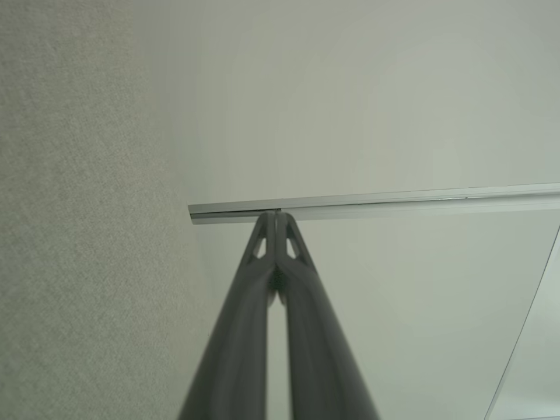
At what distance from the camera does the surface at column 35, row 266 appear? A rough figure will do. 17 centimeters
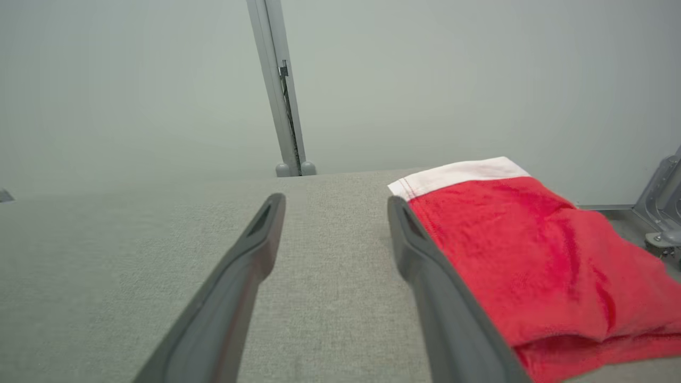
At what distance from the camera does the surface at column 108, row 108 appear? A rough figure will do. 64 centimeters
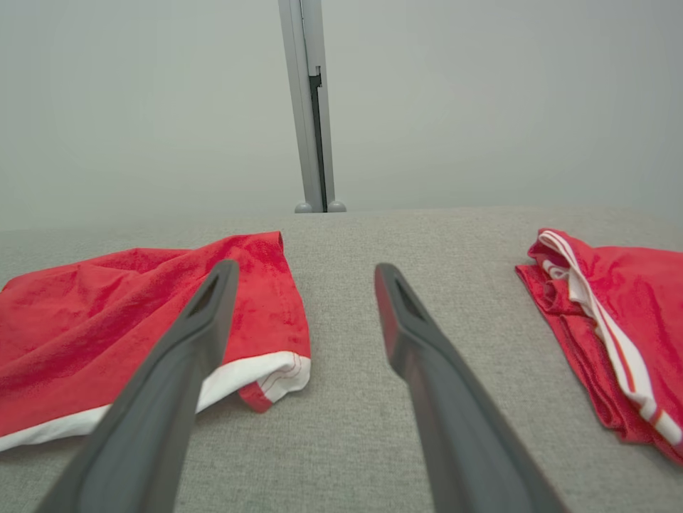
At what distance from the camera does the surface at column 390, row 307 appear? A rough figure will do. 9 centimeters
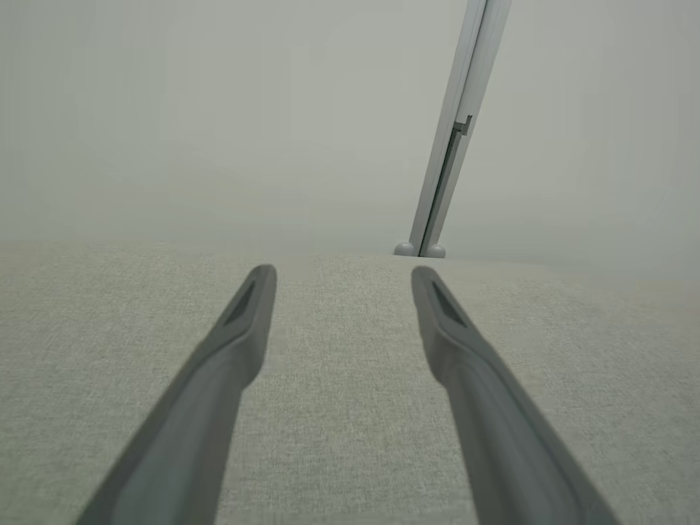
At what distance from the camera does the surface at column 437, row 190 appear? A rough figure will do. 70 centimeters
